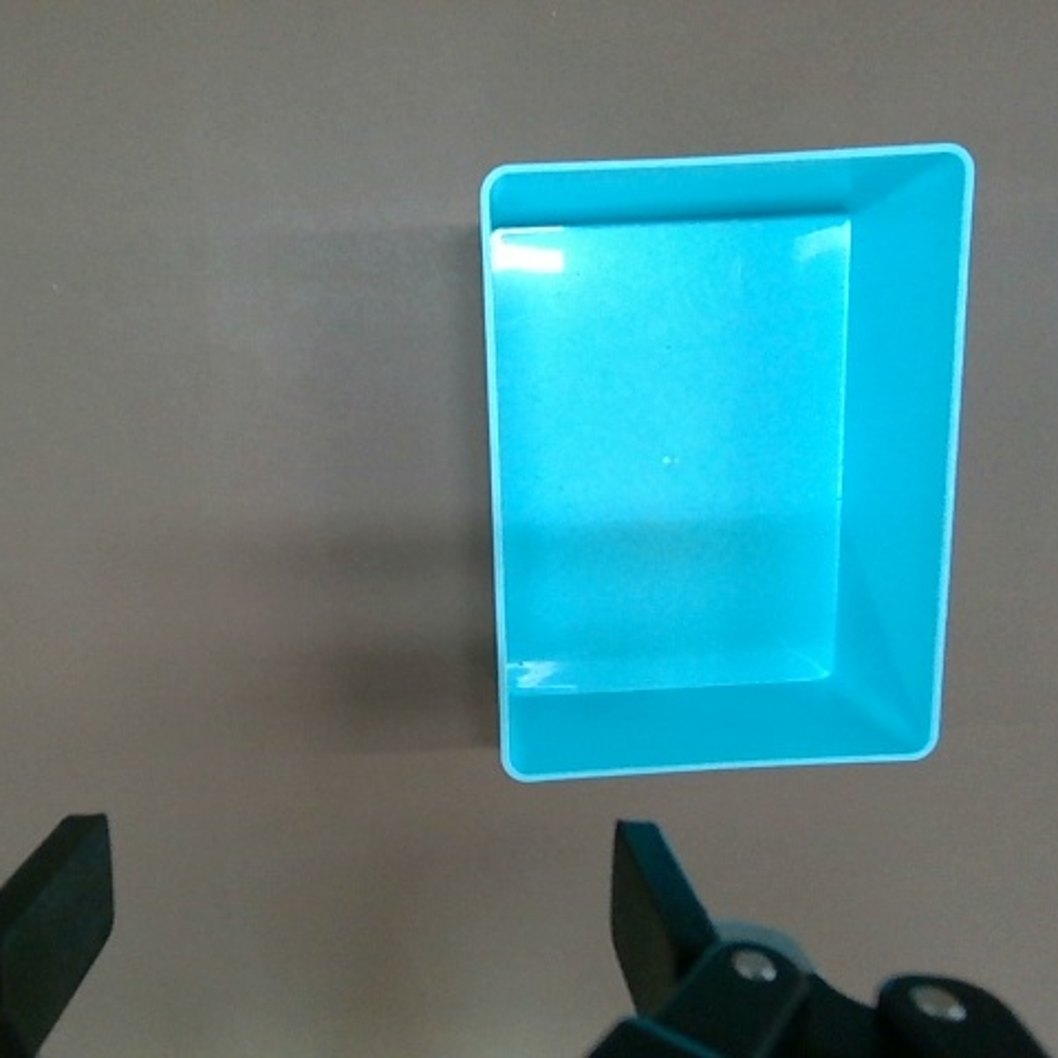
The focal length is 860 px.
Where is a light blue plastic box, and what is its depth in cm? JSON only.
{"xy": [726, 336], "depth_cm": 52.6}
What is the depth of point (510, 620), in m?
0.556
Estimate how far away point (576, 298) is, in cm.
52.1
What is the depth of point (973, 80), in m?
0.501
